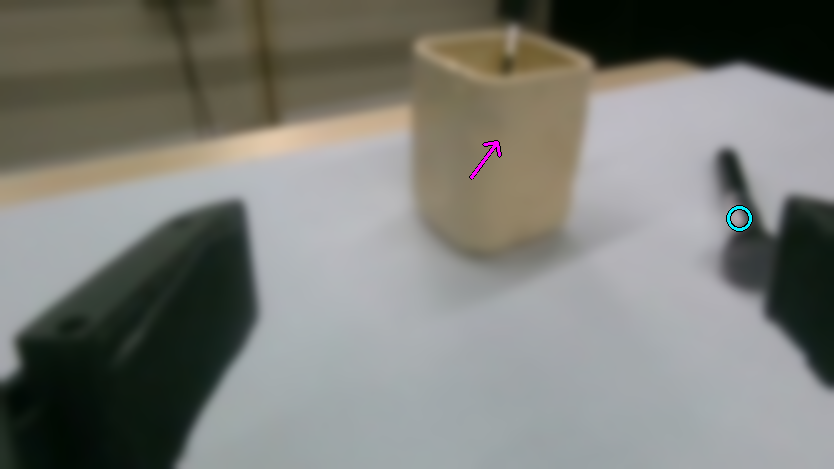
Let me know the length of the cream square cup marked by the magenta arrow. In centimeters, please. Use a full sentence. Measured end to end, the cream square cup marked by the magenta arrow is approximately 13.5 cm.
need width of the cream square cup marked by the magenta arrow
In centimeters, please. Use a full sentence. The cream square cup marked by the magenta arrow is approximately 9.7 cm in width.
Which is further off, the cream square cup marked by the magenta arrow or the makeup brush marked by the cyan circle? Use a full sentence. When the cream square cup marked by the magenta arrow and the makeup brush marked by the cyan circle are compared by camera distance, the farther is the makeup brush.
